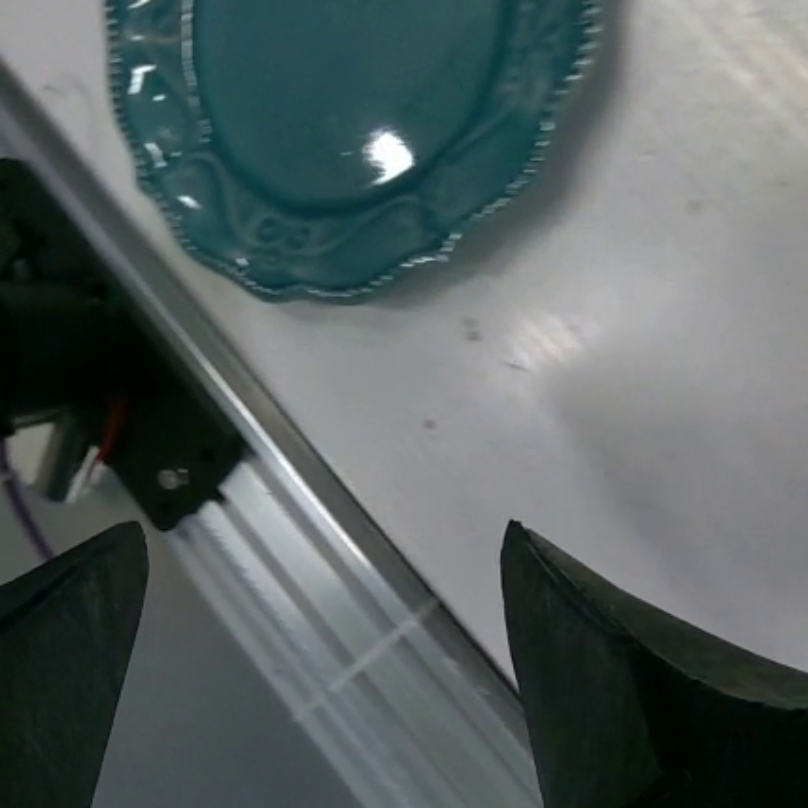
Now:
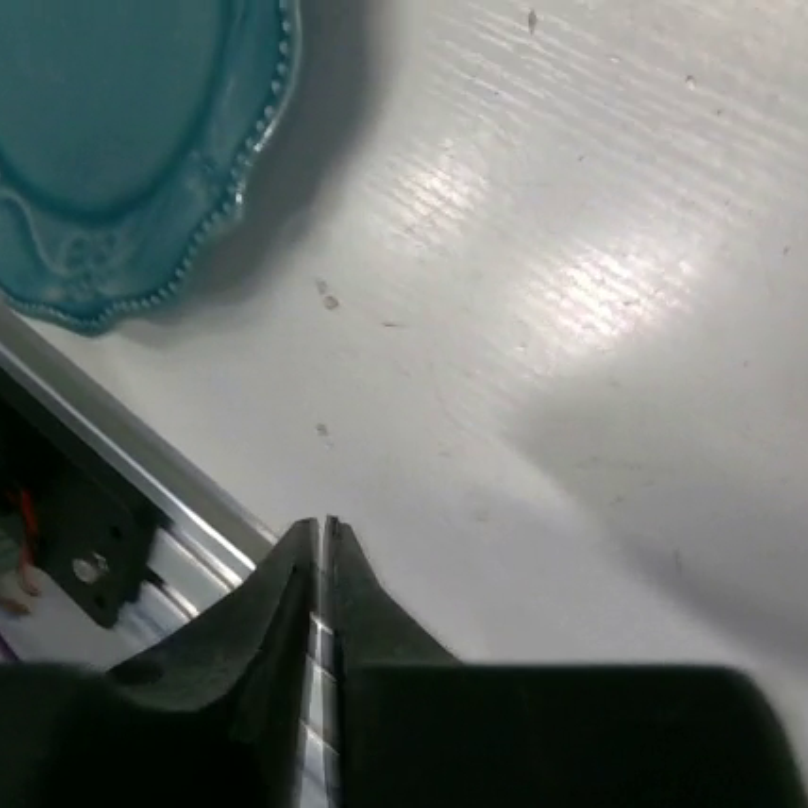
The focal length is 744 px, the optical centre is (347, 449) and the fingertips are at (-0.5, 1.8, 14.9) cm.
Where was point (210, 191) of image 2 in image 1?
[426, 235]
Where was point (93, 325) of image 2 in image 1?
[270, 293]
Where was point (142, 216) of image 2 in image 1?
[343, 224]
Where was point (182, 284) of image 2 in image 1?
[374, 291]
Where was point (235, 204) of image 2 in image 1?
[444, 252]
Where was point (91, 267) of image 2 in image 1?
[282, 247]
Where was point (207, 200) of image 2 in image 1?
[421, 240]
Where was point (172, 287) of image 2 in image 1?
[364, 291]
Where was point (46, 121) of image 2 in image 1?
[269, 116]
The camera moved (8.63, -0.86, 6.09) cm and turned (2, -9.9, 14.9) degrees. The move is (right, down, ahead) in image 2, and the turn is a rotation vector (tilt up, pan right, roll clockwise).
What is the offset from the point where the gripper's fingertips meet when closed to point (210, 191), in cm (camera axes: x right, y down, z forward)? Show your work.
Match in image 1: (426, 235)
Lens distortion: small
Corrected for the turn = (426, 235) rotated by (-2, 9.9, -14.9) degrees = (500, 227)
Disparity in x = 500 − 210 = 290 px
Pixels from centre = 500 − 347 = 153 px
Depth = (focal length × move right − pixels from centre × move ahead) / disparity = (744 × 8.63 − 153 × 6.09) / 290 = (6420.72 − 931.77) / 290 = 5488.95 / 290 = 18.9 cm
Right of the camera = (x − centre x) × depth / focal length = (210 − 347) × 18.9 / 744 = -3.5 cm
Down from the camera = (y − centre y) × depth / focal length = (191 − 449) × 18.9 / 744 = -6.6 cm
Offset = (right, down, depth) − fingertips = (-3.5, -6.6, 18.9) − (-0.5, 1.8, 14.9) = (-3.0, -8.4, 4.0) cm
If I closed now, would that point be between the fingertips? no
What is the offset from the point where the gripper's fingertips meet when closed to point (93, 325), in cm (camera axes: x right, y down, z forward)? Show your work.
Match in image 1: (270, 293)
Lens distortion: small
Corrected for the turn = (270, 293) rotated by (-2, 9.9, -14.9) degrees = (364, 329)
Disparity in x = 364 − 93 = 271 px
Pixels from centre = 364 − 347 = 17 px
Depth = (focal length × move right − pixels from centre × move ahead) / disparity = (744 × 8.63 − 17 × 6.09) / 271 = (6420.72 − 103.53) / 271 = 6317.19 / 271 = 23.3 cm
Right of the camera = (x − centre x) × depth / focal length = (93 − 347) × 23.3 / 744 = -8.0 cm
Down from the camera = (y − centre y) × depth / focal length = (325 − 449) × 23.3 / 744 = -3.9 cm
Offset = (right, down, depth) − fingertips = (-8.0, -3.9, 23.3) − (-0.5, 1.8, 14.9) = (-7.5, -5.7, 8.4) cm
If I closed now, would that point be between the fingertips? no
